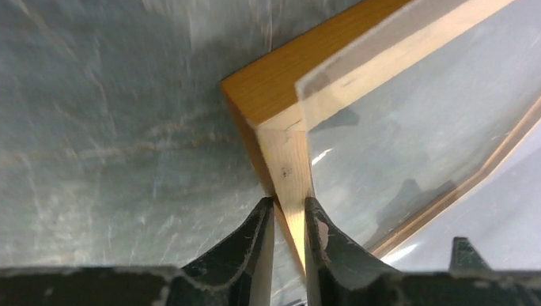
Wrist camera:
Question: In the actual world, the spot at (111, 170) is how far from the spot at (484, 51)?
[A] 0.201 meters [B] 0.099 meters
Answer: A

Question: The spot at (163, 204) vs the spot at (23, 206): is the first one nearer the camera?
[A] No [B] Yes
Answer: A

Question: What distance is the spot at (275, 81) from the camera at?
[A] 0.187 meters [B] 0.053 meters [C] 0.100 meters [D] 0.351 meters
Answer: C

Question: The spot at (484, 51) vs the spot at (85, 126): how much deeper into the scene is the first?
[A] 0.192 meters [B] 0.104 meters
Answer: B

Question: The spot at (471, 229) or the spot at (111, 170), farther from camera?
[A] the spot at (111, 170) [B] the spot at (471, 229)
Answer: B

